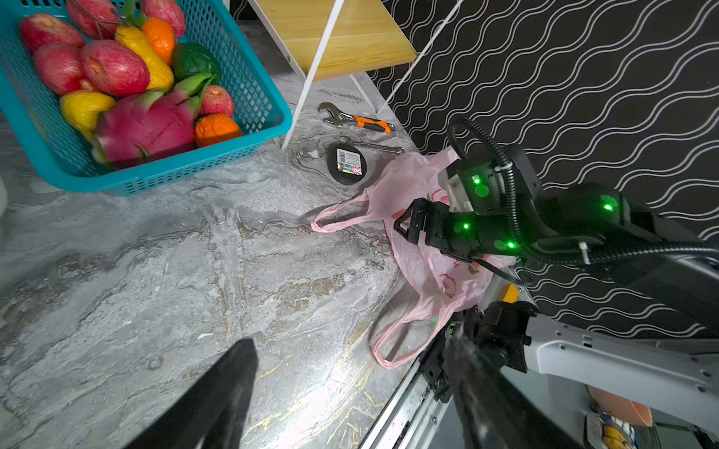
Q1. How far does the camera sit from the spot at x=392, y=317 (mm)? A rough figure will do.
A1. 451 mm

Q2. What's the distance from my viewpoint to the spot at x=417, y=379 (mm)? A rough figure will do.
A2. 428 mm

Q3. From the spot at x=392, y=317, how far is the spot at x=312, y=286 (mm)? A rough figure will do.
A3. 159 mm

